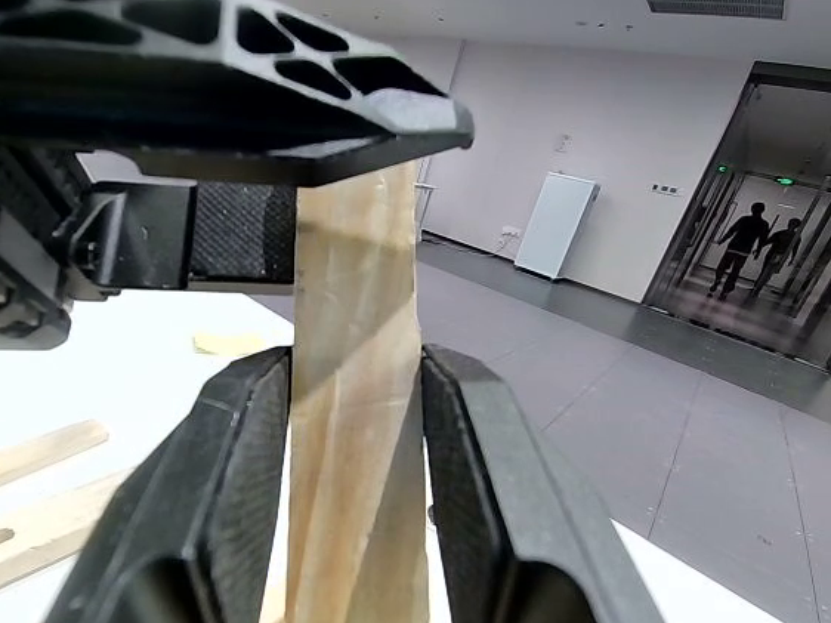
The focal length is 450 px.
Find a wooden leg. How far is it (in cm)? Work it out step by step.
Position in the image: (355, 603)
Endpoints: (292, 411), (419, 411)
Apparent size = 419 − 292 = 127 px
Physical size ≈ 2.6 cm
Distance = focal length × physical size / apparent size = 450 × 2.6 / 127 = 9.2 cm
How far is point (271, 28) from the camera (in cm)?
6.9
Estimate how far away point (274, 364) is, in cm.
8.7
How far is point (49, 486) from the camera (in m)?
0.330
